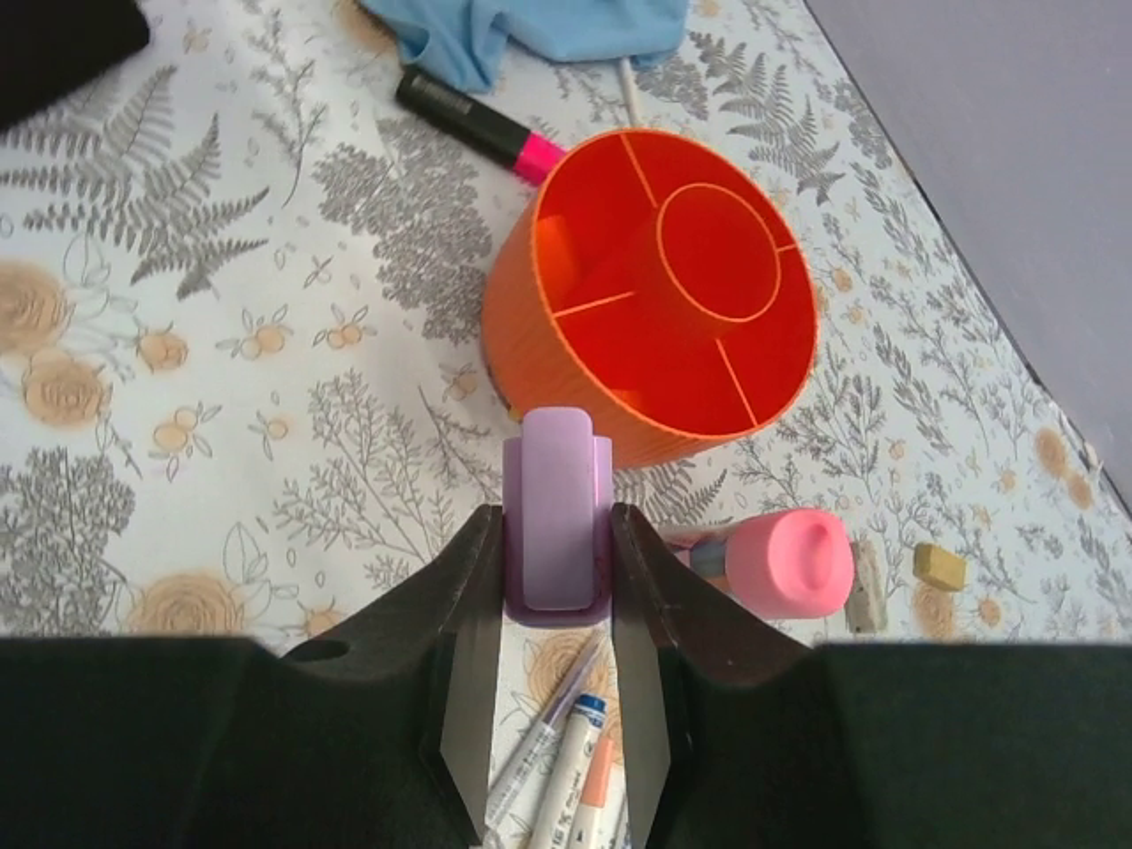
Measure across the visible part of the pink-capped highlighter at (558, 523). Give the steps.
Physical size ≈ 4.4 cm
Opposite edges: (558, 407), (558, 625)
Apparent size = 625 − 407 = 218 px
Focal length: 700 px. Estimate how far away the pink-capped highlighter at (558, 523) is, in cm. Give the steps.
Distance from the camera = focal length × physical size / apparent size = 700 × 4.4 / 218 = 14.1 cm
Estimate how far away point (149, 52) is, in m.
0.327
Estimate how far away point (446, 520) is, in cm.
33.2
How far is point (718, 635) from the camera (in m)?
0.080
